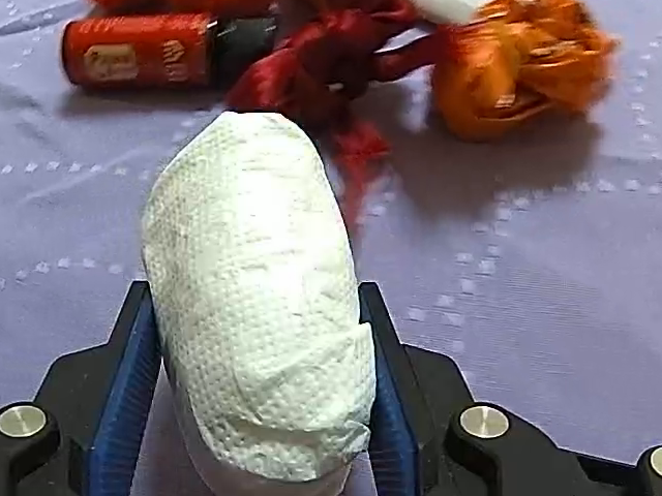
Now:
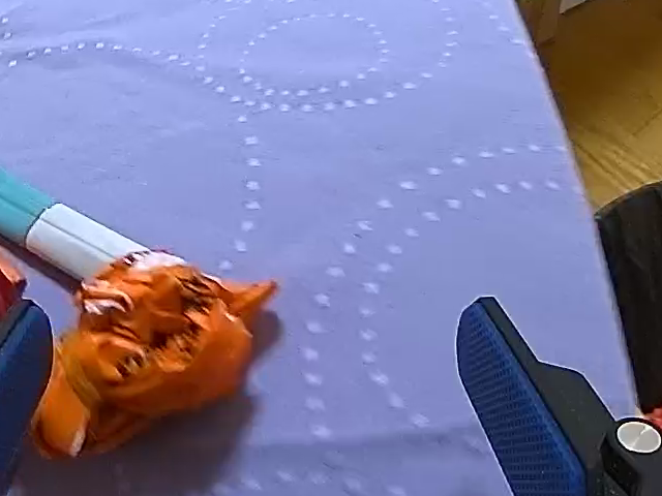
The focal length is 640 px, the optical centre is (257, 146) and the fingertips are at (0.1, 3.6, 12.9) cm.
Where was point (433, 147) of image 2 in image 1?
out of view
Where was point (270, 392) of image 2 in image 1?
[609, 124]
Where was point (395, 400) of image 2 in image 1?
out of view
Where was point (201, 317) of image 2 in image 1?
[590, 33]
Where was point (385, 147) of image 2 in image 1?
out of view
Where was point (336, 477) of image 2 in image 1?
out of view
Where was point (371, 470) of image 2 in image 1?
out of view
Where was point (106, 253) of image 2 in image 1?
[473, 1]
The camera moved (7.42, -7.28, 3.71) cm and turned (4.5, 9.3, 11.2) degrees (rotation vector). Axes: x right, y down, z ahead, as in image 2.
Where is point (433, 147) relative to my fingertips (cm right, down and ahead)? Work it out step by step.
Match in image 1: out of view, so can't triangulate
Depth by eye ≈ 20.1 cm
Right of the camera ≈ 5.7 cm
Down from the camera ≈ 0.0 cm
From the fingertips = (right, down, depth) - fingertips = (5.7, 0.0, 20.1) - (0.1, 3.6, 12.9) = (5.6, -3.6, 7.2) cm
Is that point where the fingertips would close? no
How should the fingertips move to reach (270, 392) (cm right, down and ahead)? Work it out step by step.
Match in image 1: (609, 124)
Lens distortion: too large to triangulate
Depth by eye ≈ 15.3 cm
Right of the camera ≈ 0.3 cm
Down from the camera ≈ 6.2 cm
From the fingertips = (right, down, depth) - fingertips = (0.3, 6.2, 15.3) - (0.1, 3.6, 12.9) = (0.2, 2.6, 2.4) cm
Is that point where the fingertips would close? no
